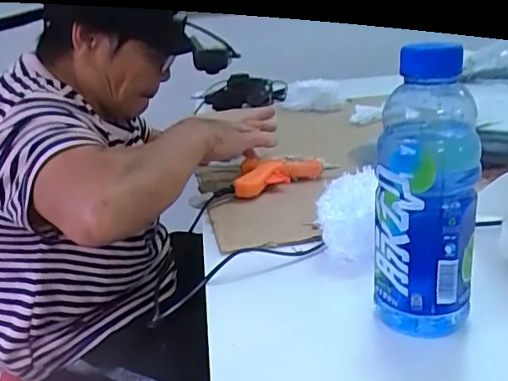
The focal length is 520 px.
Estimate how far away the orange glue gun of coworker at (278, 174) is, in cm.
72.1
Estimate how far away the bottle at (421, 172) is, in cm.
38.3
